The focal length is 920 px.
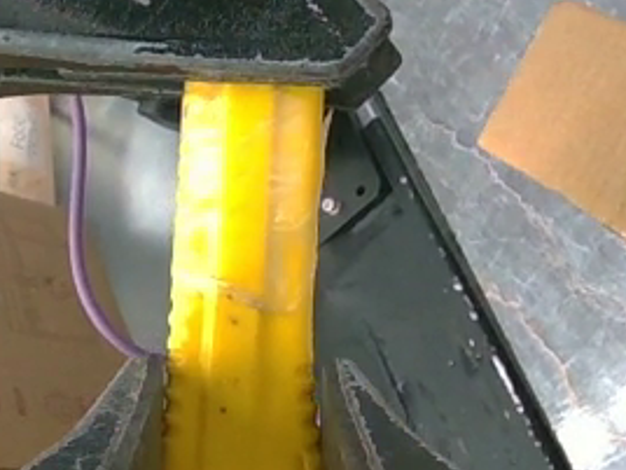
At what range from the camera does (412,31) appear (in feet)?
1.82

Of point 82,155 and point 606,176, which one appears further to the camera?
point 82,155

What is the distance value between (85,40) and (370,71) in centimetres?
4.5

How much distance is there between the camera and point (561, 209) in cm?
46.3

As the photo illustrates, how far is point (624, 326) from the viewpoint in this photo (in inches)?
16.89

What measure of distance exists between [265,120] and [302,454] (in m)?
0.05

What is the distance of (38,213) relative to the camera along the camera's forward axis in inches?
27.24

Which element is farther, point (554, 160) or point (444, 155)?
point (444, 155)

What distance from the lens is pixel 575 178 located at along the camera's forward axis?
256 millimetres

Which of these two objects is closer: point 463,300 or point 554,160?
point 554,160

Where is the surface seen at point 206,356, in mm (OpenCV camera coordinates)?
(-16, 19, 139)

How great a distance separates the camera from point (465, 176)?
1.662ft

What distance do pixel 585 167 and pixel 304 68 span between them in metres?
0.14

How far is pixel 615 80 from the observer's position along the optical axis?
0.831ft

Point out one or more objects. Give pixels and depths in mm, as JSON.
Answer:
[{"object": "knife", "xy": [253, 316], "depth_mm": 140}]

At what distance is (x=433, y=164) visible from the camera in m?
0.52

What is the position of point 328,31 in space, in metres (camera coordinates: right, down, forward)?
(0.002, -0.030, 0.138)

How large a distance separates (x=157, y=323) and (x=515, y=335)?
0.28 m
